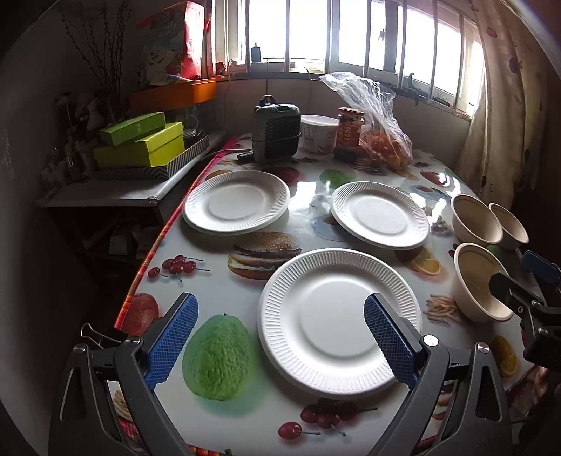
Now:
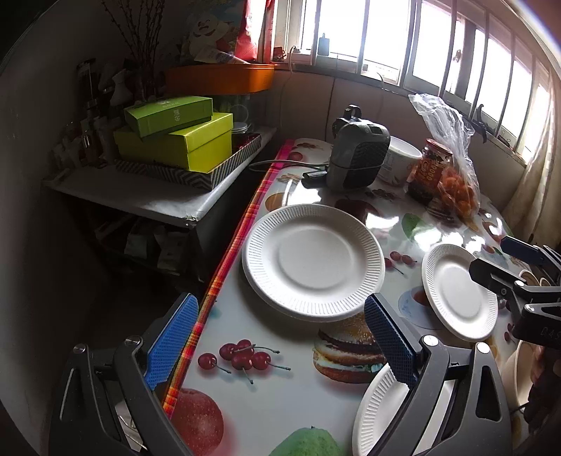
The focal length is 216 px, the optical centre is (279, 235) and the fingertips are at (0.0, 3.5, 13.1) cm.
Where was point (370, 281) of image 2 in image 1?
[275, 209]
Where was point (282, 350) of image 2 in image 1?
[205, 259]
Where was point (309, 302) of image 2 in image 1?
[227, 226]
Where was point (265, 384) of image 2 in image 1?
[190, 282]
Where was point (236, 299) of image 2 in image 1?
[178, 234]
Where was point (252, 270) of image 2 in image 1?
[188, 214]
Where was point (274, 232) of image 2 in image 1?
[207, 192]
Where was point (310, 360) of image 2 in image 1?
[225, 264]
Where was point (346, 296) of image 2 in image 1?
[255, 219]
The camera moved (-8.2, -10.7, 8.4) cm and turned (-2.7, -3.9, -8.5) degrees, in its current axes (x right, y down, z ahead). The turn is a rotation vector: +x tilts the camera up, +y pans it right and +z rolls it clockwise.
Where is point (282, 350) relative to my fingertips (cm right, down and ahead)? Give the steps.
Same point in image 1: (205, 259)
Lens distortion: too large to triangulate
Depth by eye ≈ 18.8 cm
Right of the camera ≈ 0.3 cm
Down from the camera ≈ 11.1 cm
Offset = (right, down, depth) - fingertips = (0.3, 11.1, 18.8) - (0.0, 3.5, 13.1) = (0.3, 7.6, 5.7) cm
Between the fingers? no
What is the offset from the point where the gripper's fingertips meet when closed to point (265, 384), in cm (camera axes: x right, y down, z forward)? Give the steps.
Same point in image 1: (190, 282)
Lens distortion: too large to triangulate
Depth by eye ≈ 16.2 cm
Right of the camera ≈ -1.3 cm
Down from the camera ≈ 13.5 cm
Offset = (right, down, depth) - fingertips = (-1.3, 13.5, 16.2) - (0.0, 3.5, 13.1) = (-1.3, 10.0, 3.1) cm
Between the fingers? no
